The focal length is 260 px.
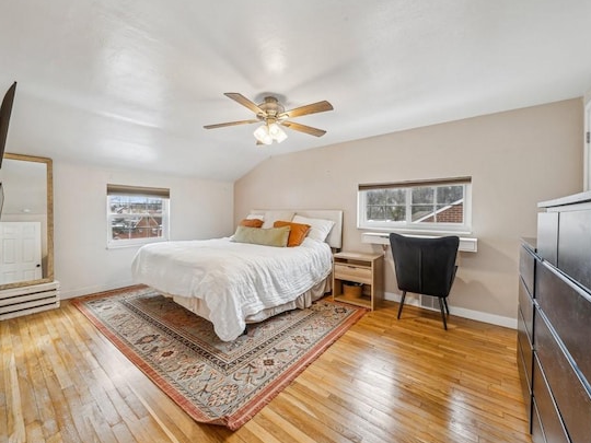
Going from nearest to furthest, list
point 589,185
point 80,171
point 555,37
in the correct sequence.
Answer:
point 555,37
point 589,185
point 80,171

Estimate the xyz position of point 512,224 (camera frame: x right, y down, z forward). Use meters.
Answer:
(2.20, 0.03, 2.72)

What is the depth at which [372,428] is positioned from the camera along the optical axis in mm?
1498

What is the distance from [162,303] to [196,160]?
2.23 meters

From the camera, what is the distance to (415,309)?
3206 mm

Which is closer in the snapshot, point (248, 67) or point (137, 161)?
point (248, 67)

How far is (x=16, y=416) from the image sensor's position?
1.51 meters

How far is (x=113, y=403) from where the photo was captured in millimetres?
1620

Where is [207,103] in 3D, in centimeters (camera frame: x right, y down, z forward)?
(-84, -112, 244)

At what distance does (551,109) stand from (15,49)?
4.30 metres

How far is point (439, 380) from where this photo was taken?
6.30ft

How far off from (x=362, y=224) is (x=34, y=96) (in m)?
3.80

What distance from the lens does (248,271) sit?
2468mm

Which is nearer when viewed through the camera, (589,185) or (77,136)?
(589,185)

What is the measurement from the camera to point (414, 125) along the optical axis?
123 inches

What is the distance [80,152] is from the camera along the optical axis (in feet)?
10.6

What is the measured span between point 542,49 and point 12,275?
5258 mm

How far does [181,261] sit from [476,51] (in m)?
2.92

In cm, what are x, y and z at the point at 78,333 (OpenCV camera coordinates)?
(-211, 108, 248)

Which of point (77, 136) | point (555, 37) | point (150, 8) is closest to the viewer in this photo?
point (150, 8)

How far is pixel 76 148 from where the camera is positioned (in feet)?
10.3

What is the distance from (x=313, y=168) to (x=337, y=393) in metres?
3.13

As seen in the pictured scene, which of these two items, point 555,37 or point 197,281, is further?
point 197,281
